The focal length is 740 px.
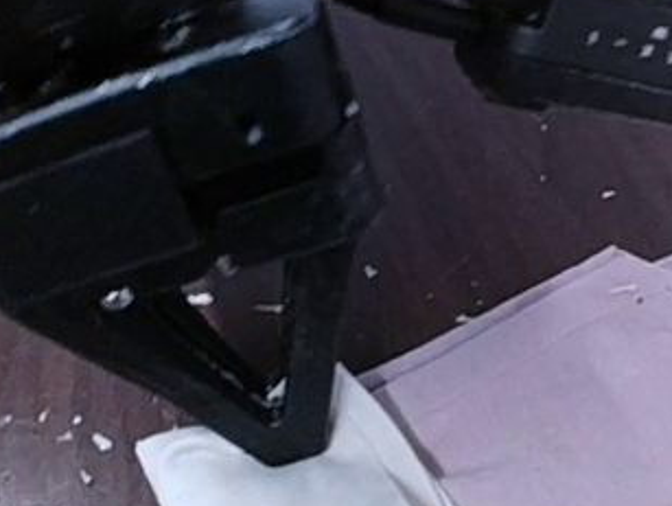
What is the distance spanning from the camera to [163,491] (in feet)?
0.515

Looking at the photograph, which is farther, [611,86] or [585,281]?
[585,281]

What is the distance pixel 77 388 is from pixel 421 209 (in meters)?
0.110

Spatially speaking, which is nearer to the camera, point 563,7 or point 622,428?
point 563,7

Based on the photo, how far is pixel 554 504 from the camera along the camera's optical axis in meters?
0.157

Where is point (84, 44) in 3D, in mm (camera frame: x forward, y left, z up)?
(91, 33, 27)

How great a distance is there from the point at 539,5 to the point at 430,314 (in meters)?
0.104

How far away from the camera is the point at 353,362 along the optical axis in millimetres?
188

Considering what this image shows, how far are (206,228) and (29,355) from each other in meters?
0.132

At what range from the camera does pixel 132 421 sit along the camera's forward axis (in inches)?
7.10

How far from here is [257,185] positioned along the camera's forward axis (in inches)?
3.29

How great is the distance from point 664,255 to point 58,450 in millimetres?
178

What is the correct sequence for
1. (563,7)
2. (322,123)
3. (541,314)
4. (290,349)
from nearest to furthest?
(322,123), (563,7), (290,349), (541,314)

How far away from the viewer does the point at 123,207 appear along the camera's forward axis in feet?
0.261

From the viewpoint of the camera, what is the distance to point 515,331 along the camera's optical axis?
184mm

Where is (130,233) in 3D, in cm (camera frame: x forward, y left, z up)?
(8.1, 2.3, 0.2)

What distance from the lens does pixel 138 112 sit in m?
0.075

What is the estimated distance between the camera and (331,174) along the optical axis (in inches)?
3.28

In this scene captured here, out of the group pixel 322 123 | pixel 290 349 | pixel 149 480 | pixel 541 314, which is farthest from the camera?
pixel 541 314

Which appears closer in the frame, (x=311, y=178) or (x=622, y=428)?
(x=311, y=178)

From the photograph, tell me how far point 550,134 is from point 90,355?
0.168 metres

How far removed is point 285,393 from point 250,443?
0.016m

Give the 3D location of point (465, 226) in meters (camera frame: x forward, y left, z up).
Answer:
(0.215, -0.038, 0.008)
